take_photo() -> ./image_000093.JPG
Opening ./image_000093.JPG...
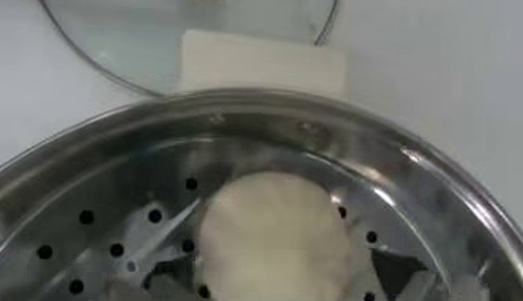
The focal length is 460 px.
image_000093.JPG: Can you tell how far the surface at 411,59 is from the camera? 0.452 m.
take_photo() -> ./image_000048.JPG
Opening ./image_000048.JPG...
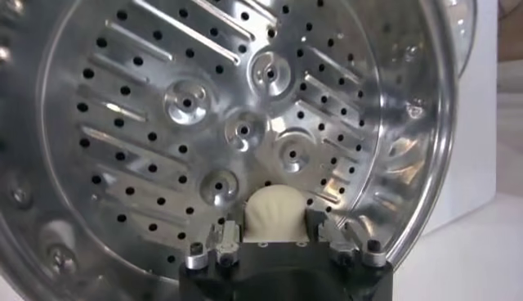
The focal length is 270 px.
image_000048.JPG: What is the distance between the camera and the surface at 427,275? 0.457 m.
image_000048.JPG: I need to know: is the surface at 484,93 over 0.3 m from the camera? Yes.
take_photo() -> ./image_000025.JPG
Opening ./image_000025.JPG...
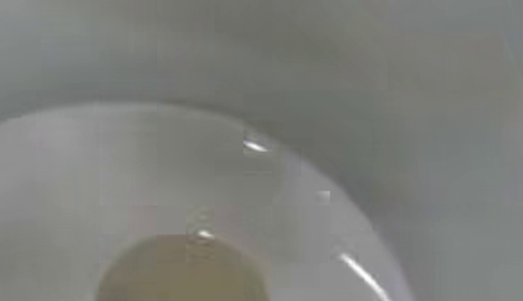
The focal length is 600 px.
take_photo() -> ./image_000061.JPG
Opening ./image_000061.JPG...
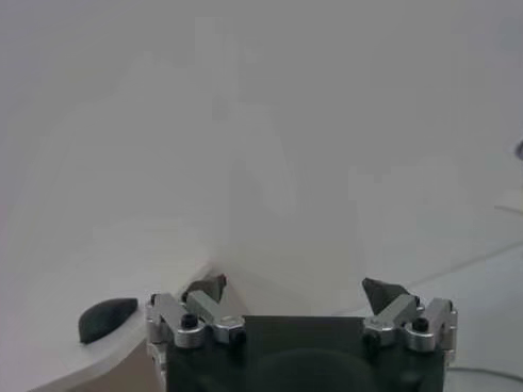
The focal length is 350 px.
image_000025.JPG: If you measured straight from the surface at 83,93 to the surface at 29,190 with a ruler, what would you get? 0.052 m.
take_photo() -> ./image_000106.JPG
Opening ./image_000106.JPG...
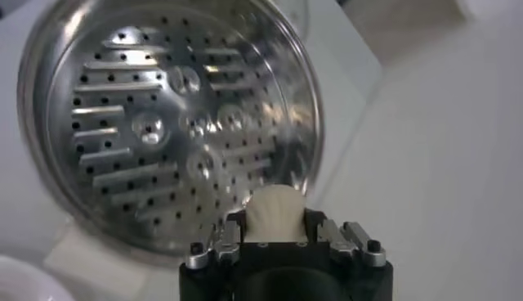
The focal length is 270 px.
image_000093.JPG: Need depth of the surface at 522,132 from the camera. 0.466 m.
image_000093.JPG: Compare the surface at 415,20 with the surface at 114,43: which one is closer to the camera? The surface at 114,43.
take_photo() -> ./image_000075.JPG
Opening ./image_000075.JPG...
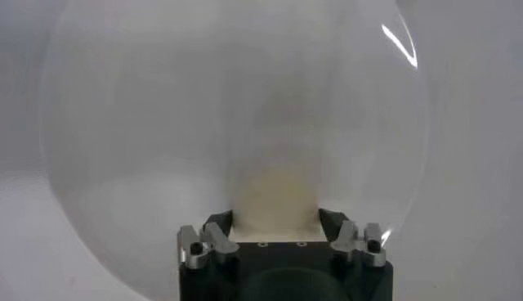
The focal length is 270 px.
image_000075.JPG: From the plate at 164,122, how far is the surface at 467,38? 0.320 m.
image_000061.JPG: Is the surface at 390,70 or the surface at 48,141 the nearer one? The surface at 390,70.
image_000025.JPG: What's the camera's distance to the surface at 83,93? 0.265 m.
